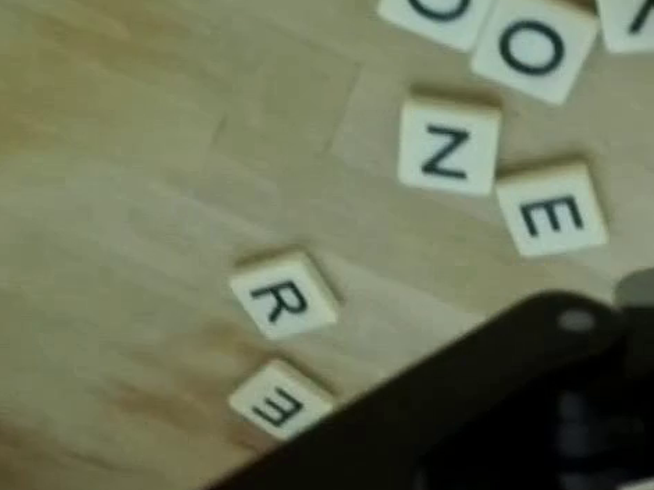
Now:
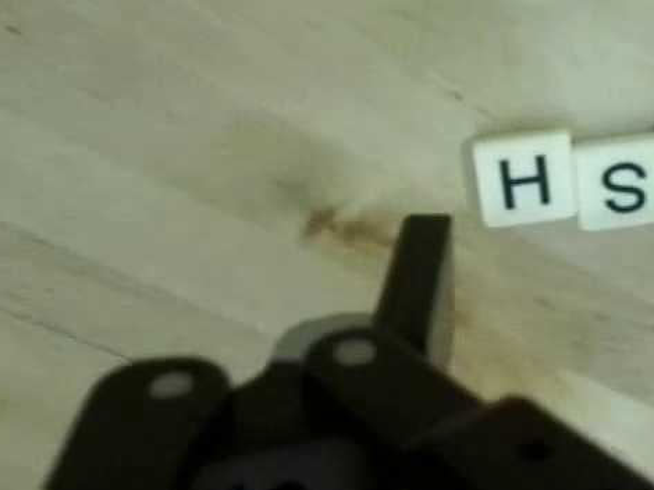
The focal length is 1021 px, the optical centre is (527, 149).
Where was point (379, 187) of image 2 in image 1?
out of view
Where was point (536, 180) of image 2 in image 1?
out of view
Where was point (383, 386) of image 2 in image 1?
on the gripper
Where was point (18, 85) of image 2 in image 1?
out of view
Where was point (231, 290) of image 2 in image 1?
out of view
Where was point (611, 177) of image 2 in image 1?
out of view
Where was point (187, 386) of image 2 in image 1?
on the gripper
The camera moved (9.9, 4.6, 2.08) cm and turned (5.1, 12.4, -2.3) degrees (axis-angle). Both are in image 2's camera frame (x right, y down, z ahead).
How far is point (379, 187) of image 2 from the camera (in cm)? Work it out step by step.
In image 1: out of view, so can't triangulate
Depth ≈ 19.8 cm
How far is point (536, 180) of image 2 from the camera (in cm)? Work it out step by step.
In image 1: out of view, so can't triangulate
Depth ≈ 19.5 cm
